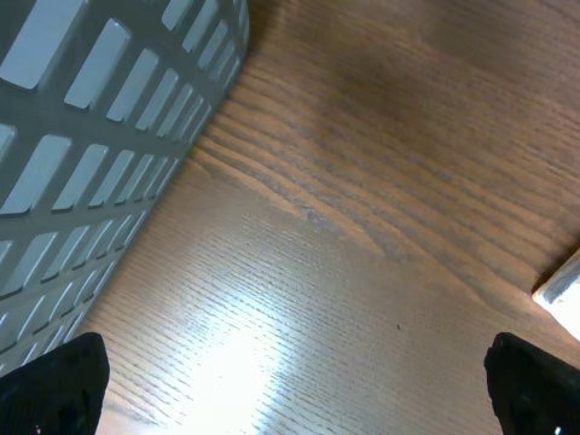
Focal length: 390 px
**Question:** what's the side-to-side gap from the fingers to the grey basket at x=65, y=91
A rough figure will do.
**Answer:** Left: 7 centimeters.

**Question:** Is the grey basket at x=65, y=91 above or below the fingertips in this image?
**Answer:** Above.

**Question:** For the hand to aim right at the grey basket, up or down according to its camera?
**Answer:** Up.

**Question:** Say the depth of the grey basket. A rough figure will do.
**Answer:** 12 centimeters.

